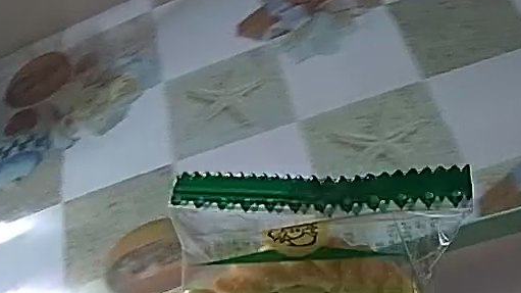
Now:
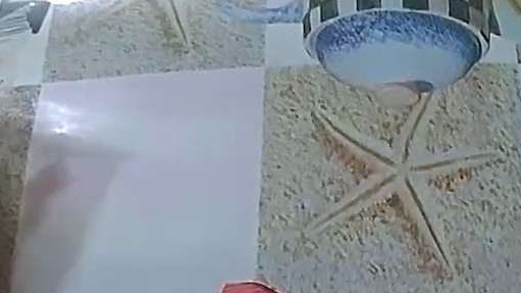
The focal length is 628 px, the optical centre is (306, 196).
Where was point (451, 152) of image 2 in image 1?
out of view
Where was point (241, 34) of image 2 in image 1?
out of view
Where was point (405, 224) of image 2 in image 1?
out of view
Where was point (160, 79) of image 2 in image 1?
out of view
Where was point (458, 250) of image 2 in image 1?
out of view
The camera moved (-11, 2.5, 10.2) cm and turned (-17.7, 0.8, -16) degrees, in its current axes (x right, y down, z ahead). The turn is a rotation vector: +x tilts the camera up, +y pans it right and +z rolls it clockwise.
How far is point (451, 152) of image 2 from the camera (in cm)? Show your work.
Match in image 1: out of view, so can't triangulate
Estimated depth ≈ 15.2 cm
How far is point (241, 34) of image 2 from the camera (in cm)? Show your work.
Match in image 1: out of view, so can't triangulate
Estimated depth ≈ 16.7 cm
